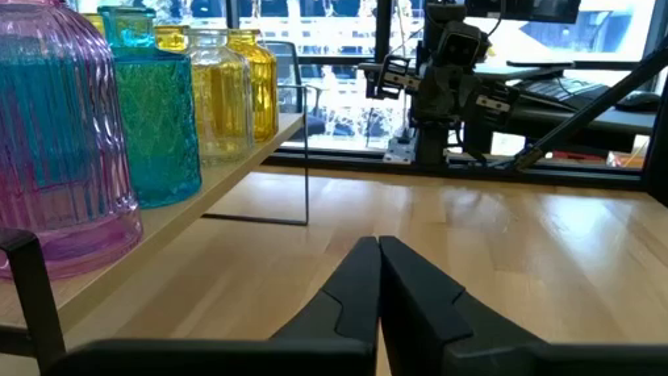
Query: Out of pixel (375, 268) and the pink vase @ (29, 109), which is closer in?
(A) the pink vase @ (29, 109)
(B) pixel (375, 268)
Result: B
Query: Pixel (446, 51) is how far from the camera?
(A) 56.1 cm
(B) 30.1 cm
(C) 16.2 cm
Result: A
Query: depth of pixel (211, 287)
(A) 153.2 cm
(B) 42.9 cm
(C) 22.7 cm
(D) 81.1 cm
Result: B
